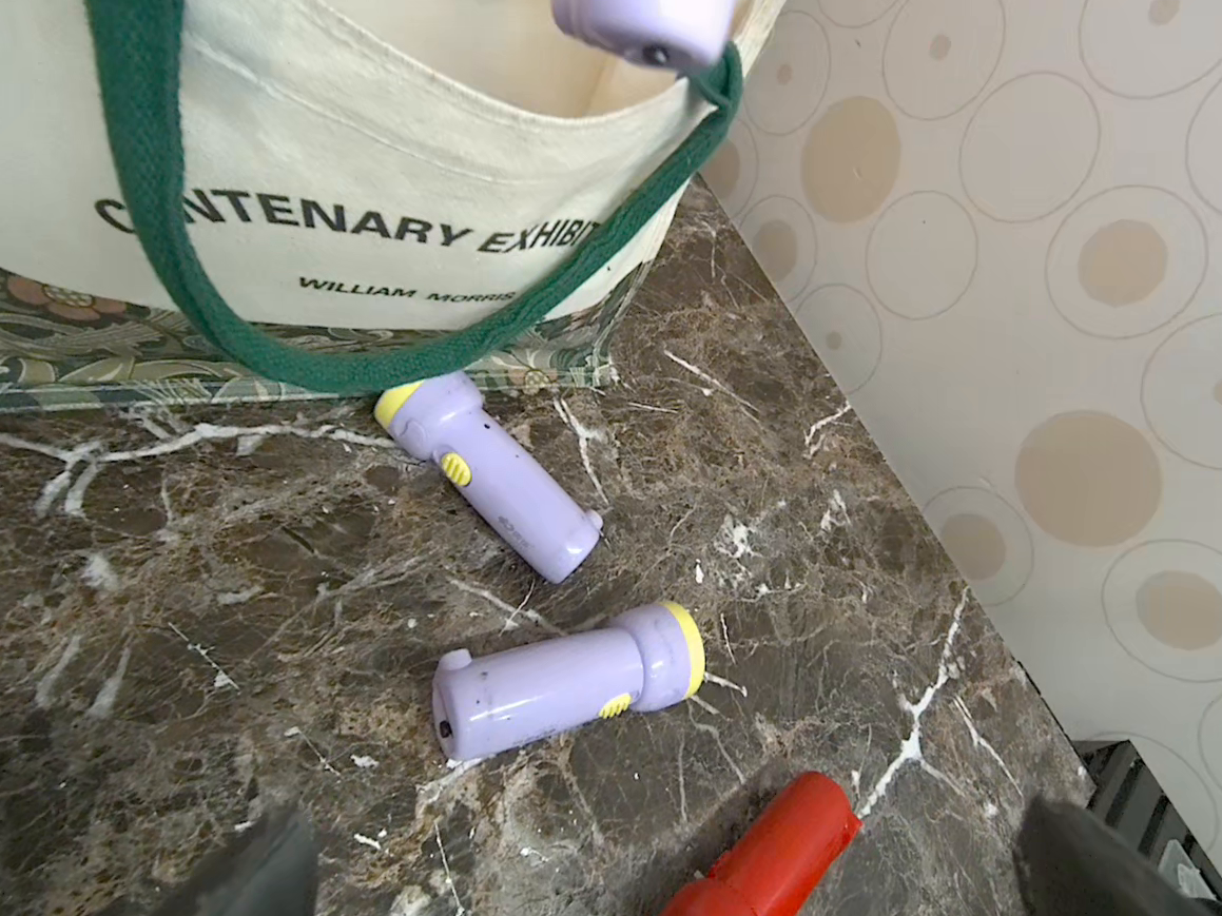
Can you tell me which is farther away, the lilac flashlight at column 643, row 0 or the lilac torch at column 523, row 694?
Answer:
the lilac torch
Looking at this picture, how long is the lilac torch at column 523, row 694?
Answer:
0.121 m
